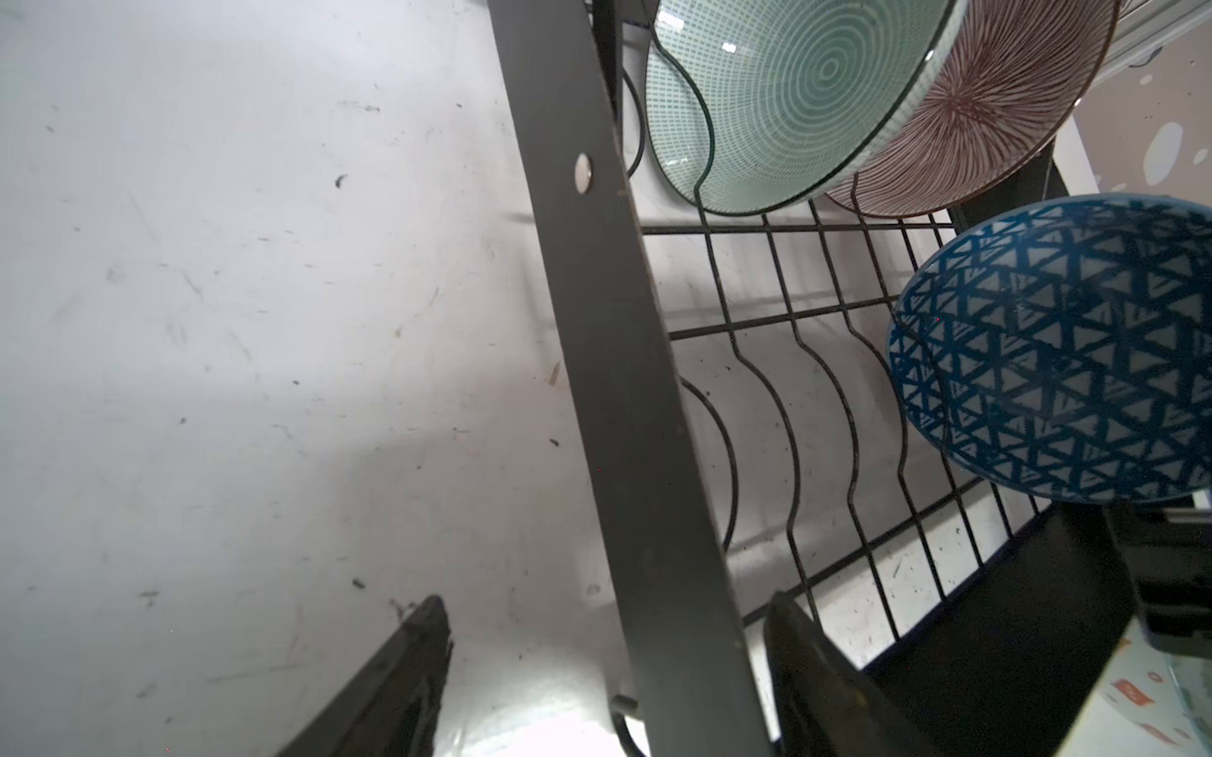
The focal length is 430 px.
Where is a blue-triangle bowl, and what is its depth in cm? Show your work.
Pixel: (1062, 354)
Opposite edges: (1050, 200), (1050, 498)
Size in the image = 498 - 200 = 298 px
Actual size ≈ 11.5 cm
Depth = focal length × actual size / size in the image = 430 × 11.5 / 298 = 16.6 cm
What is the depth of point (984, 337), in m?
0.184
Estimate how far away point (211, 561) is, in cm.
10.3
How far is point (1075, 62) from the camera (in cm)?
16.7
